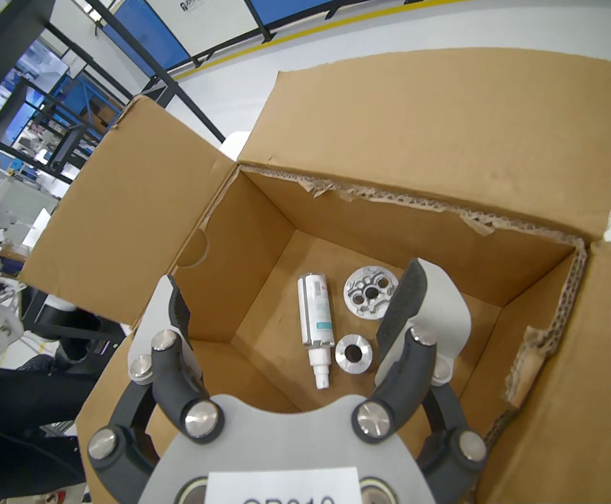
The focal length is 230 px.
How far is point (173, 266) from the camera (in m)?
0.257
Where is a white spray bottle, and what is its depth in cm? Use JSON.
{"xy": [315, 310], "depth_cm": 28.4}
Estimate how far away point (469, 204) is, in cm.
13.8
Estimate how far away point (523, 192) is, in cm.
12.4
